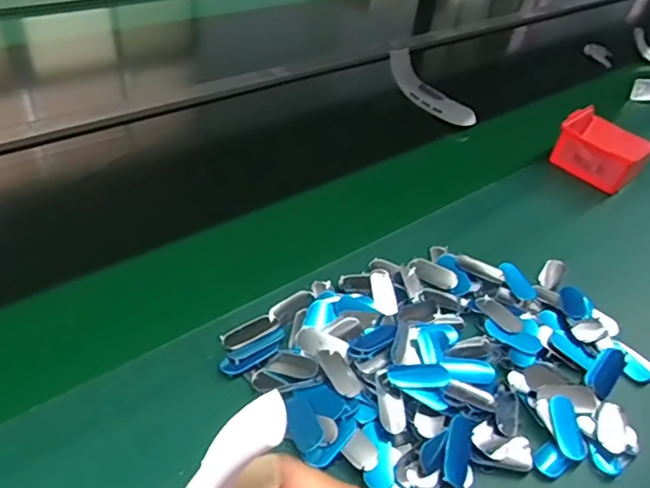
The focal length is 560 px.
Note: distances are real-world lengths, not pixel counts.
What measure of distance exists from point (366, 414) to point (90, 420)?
23.2 centimetres

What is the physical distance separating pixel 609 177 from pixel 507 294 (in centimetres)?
29.7

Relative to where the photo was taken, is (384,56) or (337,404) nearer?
(337,404)

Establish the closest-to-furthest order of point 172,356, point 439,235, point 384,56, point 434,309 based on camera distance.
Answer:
point 172,356, point 434,309, point 439,235, point 384,56

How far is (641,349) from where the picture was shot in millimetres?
582

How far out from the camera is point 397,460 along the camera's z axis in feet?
1.509

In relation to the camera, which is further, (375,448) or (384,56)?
(384,56)

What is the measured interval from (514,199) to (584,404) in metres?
0.310

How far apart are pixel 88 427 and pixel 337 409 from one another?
0.206 meters

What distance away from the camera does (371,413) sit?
48.6 centimetres

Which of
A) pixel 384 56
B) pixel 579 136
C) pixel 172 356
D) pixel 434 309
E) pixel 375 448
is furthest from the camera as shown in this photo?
pixel 384 56

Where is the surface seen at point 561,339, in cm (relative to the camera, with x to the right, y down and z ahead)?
(24.4, 9.9, 57.0)

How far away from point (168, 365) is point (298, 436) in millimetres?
142

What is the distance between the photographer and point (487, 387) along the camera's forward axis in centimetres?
52.0

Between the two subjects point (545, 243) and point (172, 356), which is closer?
point (172, 356)

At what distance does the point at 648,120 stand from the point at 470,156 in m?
0.418

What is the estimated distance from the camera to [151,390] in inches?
19.68

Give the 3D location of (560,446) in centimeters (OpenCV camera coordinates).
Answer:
(20.5, 17.7, 48.3)

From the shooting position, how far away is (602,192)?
797mm

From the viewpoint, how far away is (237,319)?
0.563 metres

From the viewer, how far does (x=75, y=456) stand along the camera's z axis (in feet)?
1.464

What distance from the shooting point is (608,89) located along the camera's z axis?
1024 millimetres

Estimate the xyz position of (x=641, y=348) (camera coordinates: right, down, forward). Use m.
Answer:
(0.335, 0.111, 0.583)
